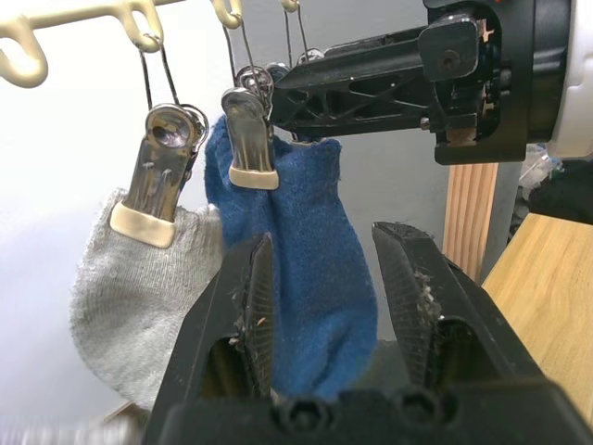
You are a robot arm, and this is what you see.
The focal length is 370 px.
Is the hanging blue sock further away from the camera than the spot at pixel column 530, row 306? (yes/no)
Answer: No
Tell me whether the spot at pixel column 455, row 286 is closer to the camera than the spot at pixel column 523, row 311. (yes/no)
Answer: Yes
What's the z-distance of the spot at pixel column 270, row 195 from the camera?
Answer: 140 millimeters
